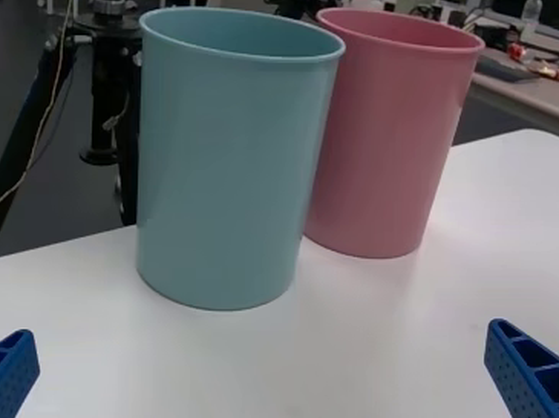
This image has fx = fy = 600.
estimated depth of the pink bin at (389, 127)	21.7 in
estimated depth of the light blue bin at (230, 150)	17.3 in
